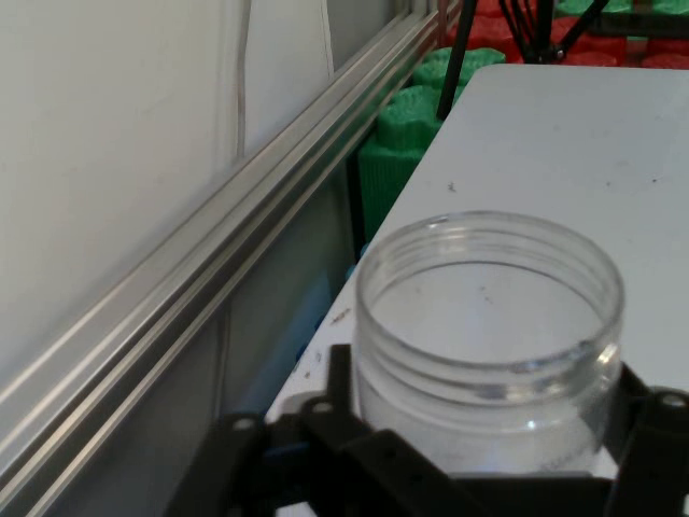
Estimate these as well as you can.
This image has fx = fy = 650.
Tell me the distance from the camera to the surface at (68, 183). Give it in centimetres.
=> 47.1
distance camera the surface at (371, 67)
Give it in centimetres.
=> 83.2
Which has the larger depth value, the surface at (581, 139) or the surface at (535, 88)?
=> surface at (535, 88)
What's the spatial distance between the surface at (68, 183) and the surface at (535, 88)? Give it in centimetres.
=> 46.6
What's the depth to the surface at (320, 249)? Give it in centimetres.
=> 92.0
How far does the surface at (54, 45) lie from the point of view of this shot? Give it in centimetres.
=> 44.2
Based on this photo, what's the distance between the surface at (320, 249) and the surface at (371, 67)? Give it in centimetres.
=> 25.6
